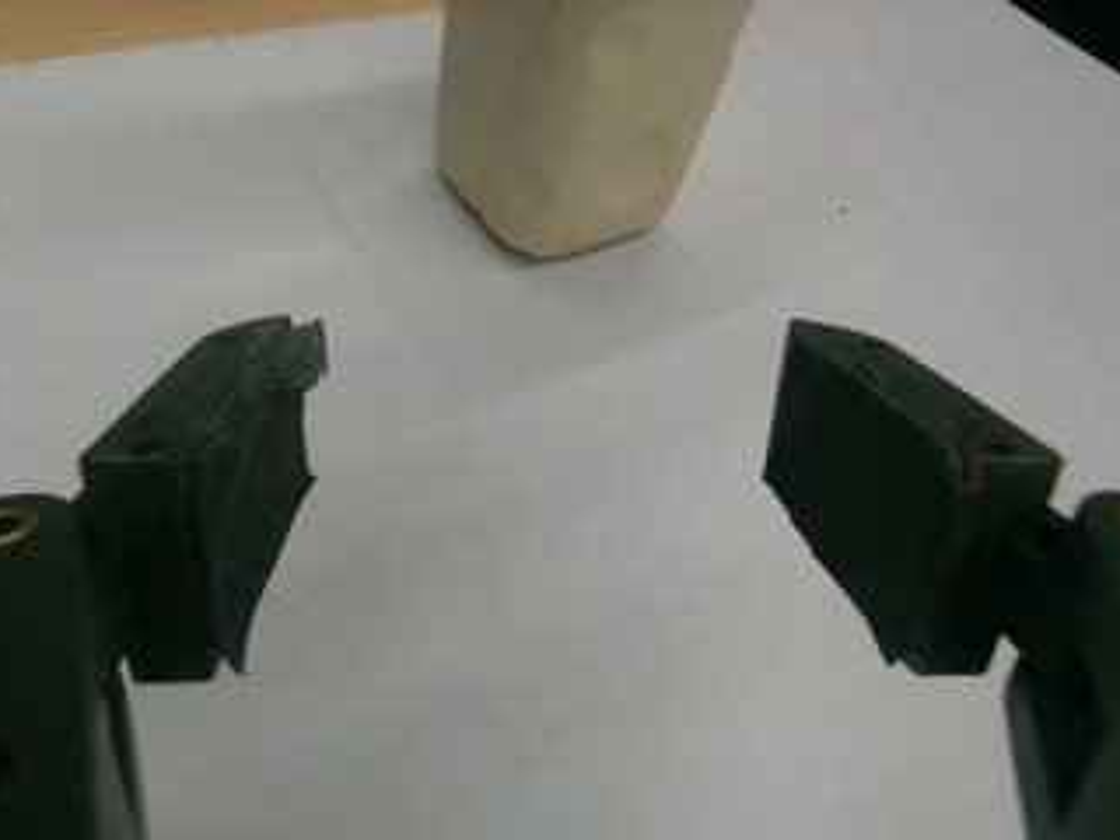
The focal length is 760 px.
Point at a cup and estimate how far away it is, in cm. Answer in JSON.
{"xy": [582, 117], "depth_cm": 23.6}
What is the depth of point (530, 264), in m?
0.293
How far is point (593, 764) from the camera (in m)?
0.188
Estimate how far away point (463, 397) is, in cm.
25.0
